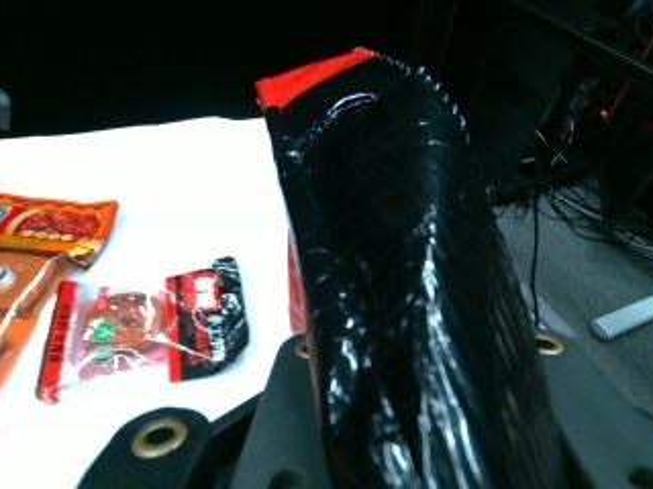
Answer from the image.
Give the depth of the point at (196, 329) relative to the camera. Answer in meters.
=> 0.391 meters.
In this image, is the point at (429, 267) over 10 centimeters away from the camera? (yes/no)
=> No.
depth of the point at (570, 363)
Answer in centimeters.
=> 7.5 centimeters.
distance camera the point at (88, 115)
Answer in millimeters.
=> 1115 millimeters.
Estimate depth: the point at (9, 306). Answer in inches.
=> 14.9 inches.
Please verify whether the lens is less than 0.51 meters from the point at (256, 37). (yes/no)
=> No.
